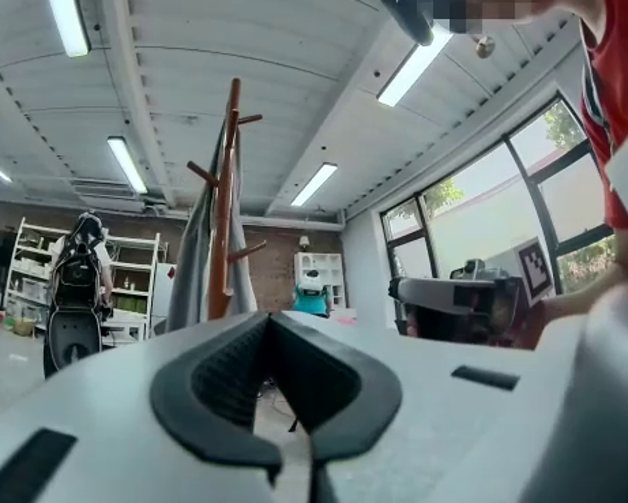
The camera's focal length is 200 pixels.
[request] Answer this for the image: the stand @ 224,225 closer to the camera than the spot at 93,128?
[reply] yes
[request] What is the distance between the camera and the spot at 140,296, in m? Leave out the unit.
[reply] 2.46
[request] Between the spot at 387,156 and the spot at 367,41, which is nearer the lens?
[reply] spot at 367,41
[request] Work out how far the spot at 284,166 is from the camera's viewpoint. (Unit: m) Leave out the unit.
[reply] 2.80
[request] Camera-to-spot at 282,169 range, in m? Leave out the unit.
[reply] 2.88
[request] From this vantage point, how far off is the spot at 278,236, in m? Leave out the unit.
[reply] 4.21
[request] From the stand @ 224,225, how far is the spot at 282,169, in m? Leave out the unit.
[reply] 2.77
[request] The spot at 278,236 from the spot at 367,41, distance, in m? Leave out the unit.
[reply] 3.57
